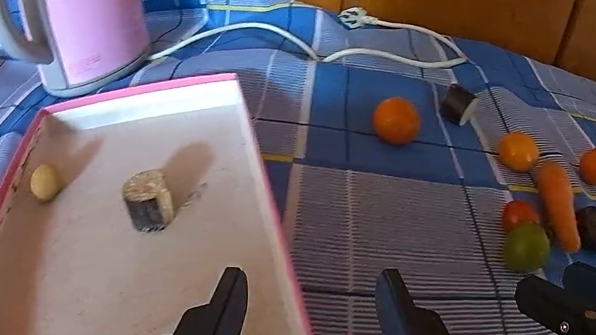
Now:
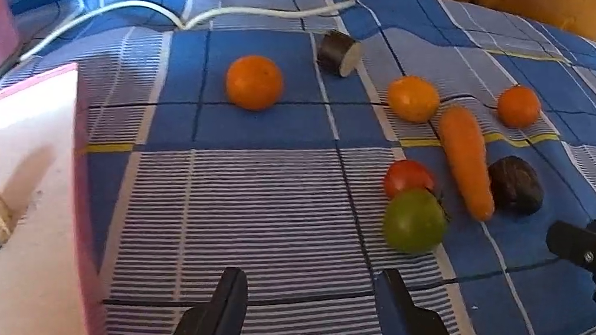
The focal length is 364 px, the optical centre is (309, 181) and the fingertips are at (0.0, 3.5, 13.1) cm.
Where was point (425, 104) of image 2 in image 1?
[527, 157]
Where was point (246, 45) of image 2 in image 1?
[379, 85]
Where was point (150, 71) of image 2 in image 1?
[297, 94]
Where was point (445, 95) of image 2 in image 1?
[541, 151]
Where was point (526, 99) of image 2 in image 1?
out of view
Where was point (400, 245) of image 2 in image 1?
[515, 265]
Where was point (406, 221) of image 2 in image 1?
[521, 246]
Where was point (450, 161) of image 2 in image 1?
[546, 205]
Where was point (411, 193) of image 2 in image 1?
[525, 225]
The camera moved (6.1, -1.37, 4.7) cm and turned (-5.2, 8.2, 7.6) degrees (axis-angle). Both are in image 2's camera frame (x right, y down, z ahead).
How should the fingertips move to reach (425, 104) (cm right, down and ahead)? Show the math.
In image 1: (527, 157)
Lens distortion: too large to triangulate
Depth by eye ≈ 25.2 cm
Right of the camera ≈ 8.5 cm
Down from the camera ≈ -5.7 cm
Offset = (right, down, depth) − fingertips = (8.5, -5.7, 25.2) − (0.0, 3.5, 13.1) = (8.5, -9.2, 12.1) cm
If I closed now, would that point be between the fingertips? no
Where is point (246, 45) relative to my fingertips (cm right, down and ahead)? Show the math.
In image 1: (379, 85)
Lens distortion: too large to triangulate
Depth by eye ≈ 30.1 cm
Right of the camera ≈ -5.5 cm
Down from the camera ≈ -12.0 cm
Offset = (right, down, depth) − fingertips = (-5.5, -12.0, 30.1) − (0.0, 3.5, 13.1) = (-5.5, -15.5, 17.0) cm
If I closed now, would that point be between the fingertips? no
